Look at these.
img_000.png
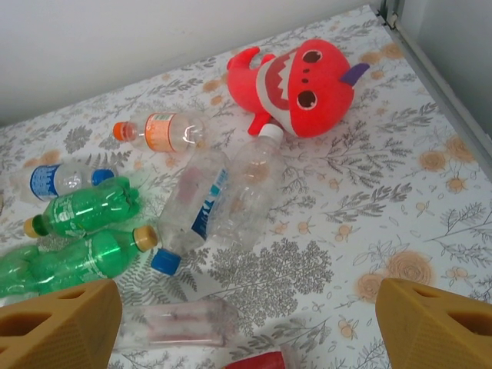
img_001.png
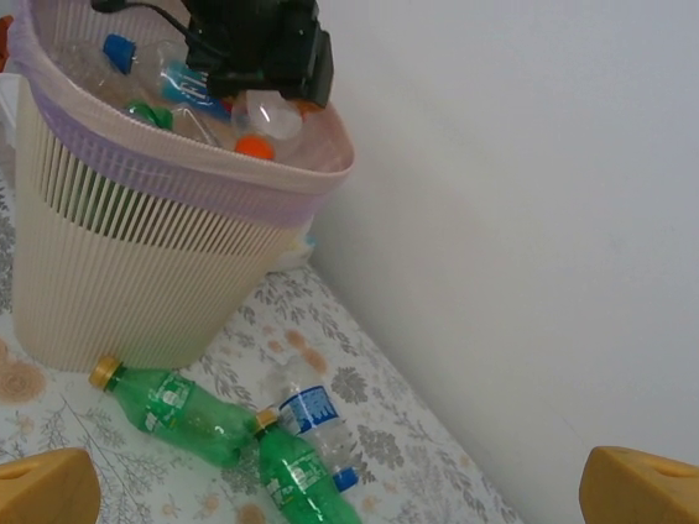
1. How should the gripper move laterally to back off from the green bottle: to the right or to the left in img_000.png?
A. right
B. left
A
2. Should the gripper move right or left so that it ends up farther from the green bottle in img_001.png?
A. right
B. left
A
